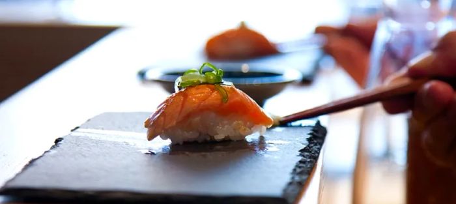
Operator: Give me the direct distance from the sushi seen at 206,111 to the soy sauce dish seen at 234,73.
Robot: 20.6 centimeters.
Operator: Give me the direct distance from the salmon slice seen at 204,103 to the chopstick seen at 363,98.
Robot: 12.6 centimeters.
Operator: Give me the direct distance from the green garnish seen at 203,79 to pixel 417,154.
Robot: 25.7 centimeters.
